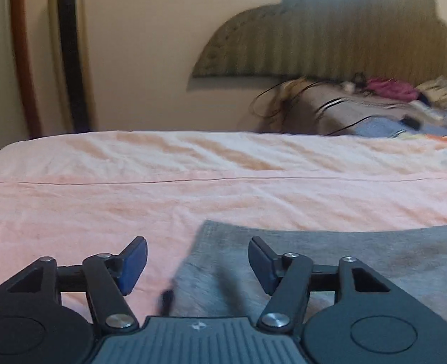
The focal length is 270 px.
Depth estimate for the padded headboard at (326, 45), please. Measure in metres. 1.040 meters
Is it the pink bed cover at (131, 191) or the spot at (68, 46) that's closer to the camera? The pink bed cover at (131, 191)
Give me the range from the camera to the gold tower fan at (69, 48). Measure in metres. 0.689 meters
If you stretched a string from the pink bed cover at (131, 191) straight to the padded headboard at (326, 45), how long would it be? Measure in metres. 1.147 meters
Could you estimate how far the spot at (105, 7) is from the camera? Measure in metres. 0.816 meters
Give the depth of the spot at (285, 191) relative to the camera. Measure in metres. 0.302 meters
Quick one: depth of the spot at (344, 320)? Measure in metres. 0.058 meters
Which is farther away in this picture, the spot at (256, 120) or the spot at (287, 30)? The spot at (256, 120)
